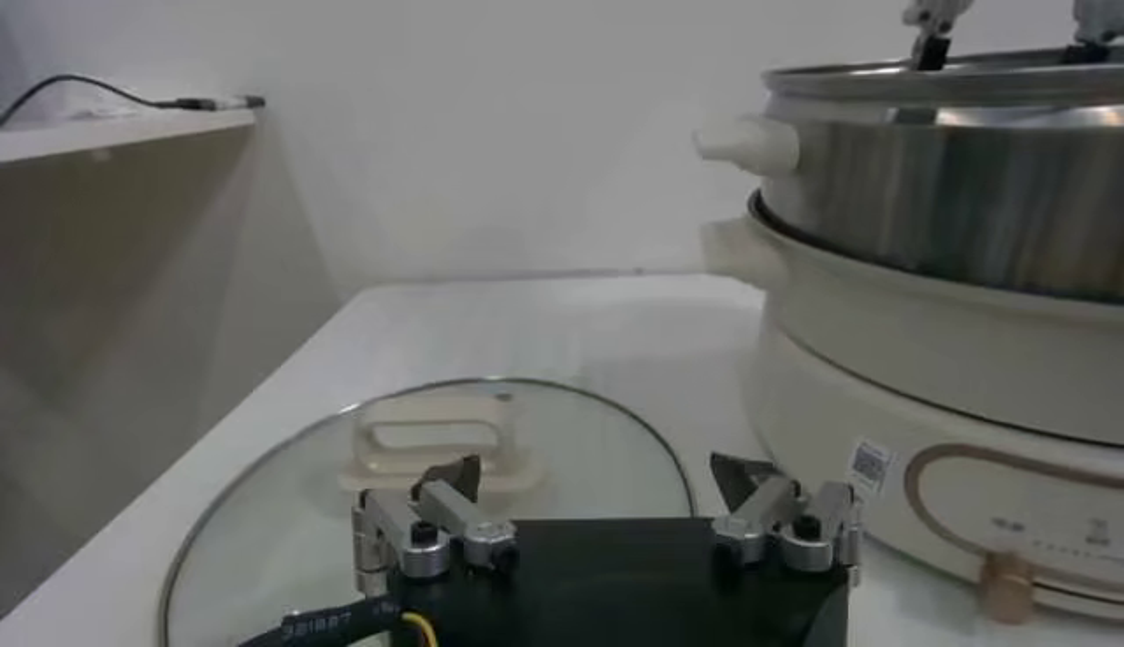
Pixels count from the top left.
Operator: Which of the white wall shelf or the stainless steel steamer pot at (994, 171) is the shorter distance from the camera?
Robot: The stainless steel steamer pot.
